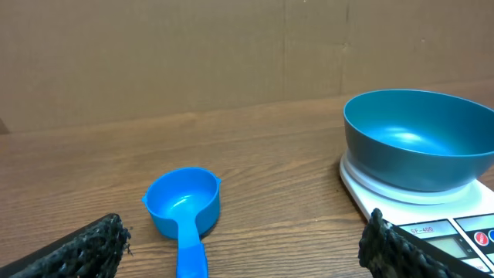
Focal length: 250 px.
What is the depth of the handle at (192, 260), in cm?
21.6
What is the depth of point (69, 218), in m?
0.33
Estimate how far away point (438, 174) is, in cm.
24.1
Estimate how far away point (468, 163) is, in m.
0.23
